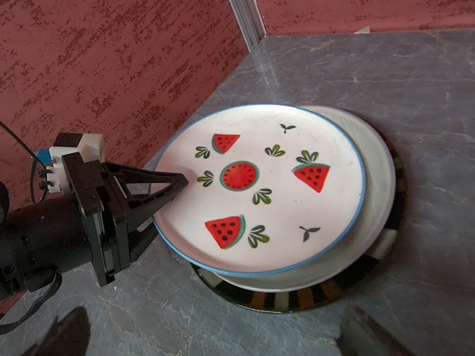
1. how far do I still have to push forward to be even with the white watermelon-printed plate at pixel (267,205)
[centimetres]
14.4
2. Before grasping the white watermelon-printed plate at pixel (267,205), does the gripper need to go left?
No
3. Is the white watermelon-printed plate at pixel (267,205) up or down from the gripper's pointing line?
down
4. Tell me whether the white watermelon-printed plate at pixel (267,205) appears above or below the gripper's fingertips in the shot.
Above
